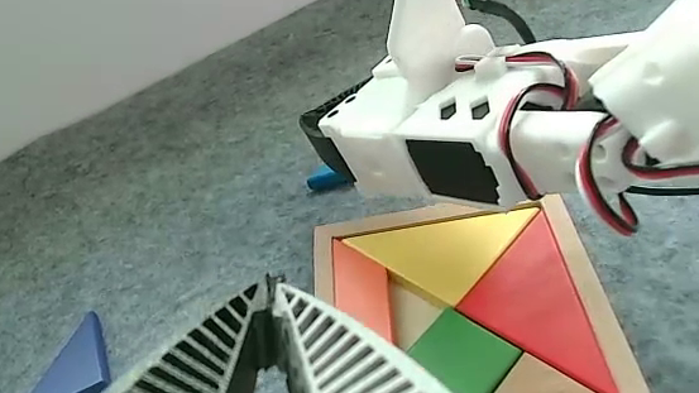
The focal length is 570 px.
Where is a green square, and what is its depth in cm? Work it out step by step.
Pixel: (464, 355)
Edge pixels: (430, 325), (500, 383)
Size in pixels = √((500 - 430)² + (383 - 325)²) = 91 px
Physical size ≈ 3.5 cm
Distance from the camera = focal length × physical size / size in pixels = 570 × 3.5 / 91 = 21.9 cm
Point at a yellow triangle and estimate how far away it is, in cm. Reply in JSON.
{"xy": [455, 257], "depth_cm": 26.1}
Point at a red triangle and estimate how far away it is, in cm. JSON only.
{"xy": [545, 307], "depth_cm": 23.2}
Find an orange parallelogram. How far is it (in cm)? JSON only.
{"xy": [360, 288], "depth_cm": 26.3}
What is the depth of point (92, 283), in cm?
32.5
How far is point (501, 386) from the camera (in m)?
0.216
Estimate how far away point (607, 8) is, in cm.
38.4
